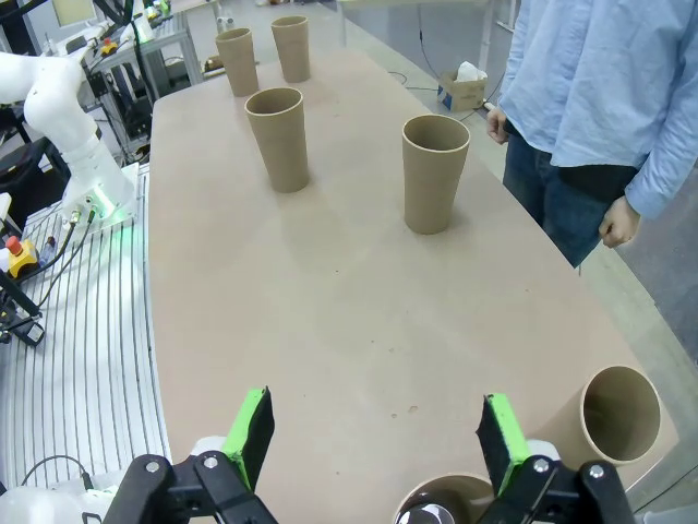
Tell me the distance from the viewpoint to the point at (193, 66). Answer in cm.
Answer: 207.7
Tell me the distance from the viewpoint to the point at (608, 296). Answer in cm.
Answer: 149.3
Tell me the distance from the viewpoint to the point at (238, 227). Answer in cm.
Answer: 61.0
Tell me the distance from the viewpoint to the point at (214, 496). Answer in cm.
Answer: 8.1
